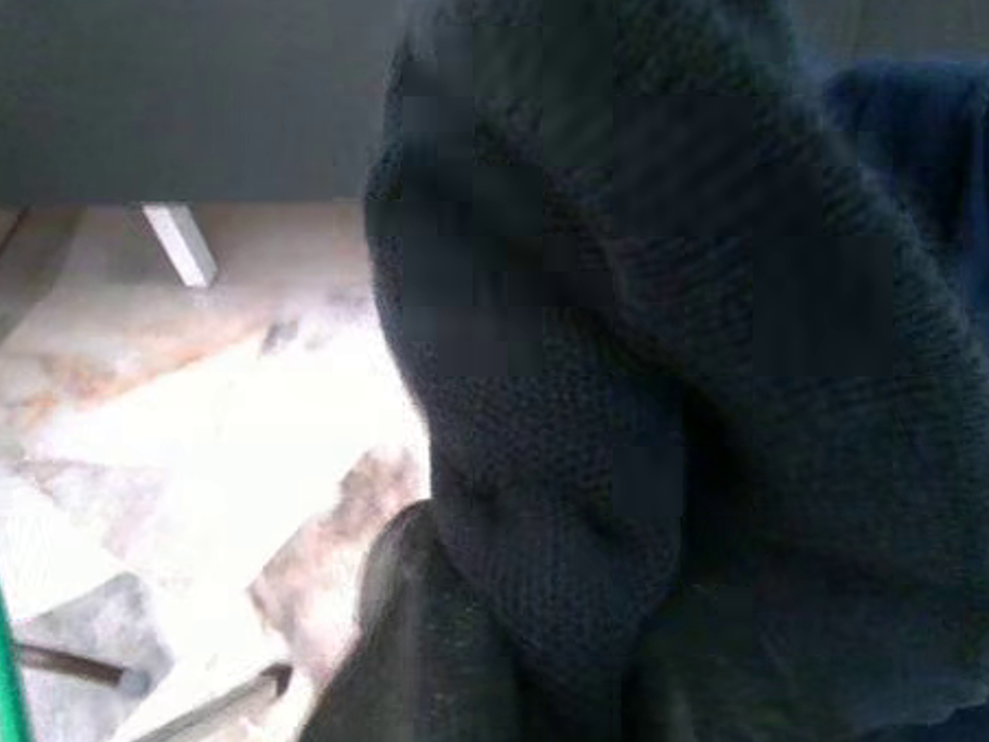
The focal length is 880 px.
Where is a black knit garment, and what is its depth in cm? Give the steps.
Location: (675, 333)
Edges: (428, 413), (939, 275)
Apparent size = √((939 - 428)² + (413 - 275)²) = 529 px
True size ≈ 3.9 cm
Distance from the camera = focal length · true size / apparent size = 880 · 3.9 / 529 = 6.5 cm
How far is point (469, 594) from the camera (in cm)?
7.0
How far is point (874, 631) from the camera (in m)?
0.086
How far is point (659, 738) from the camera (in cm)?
6.2
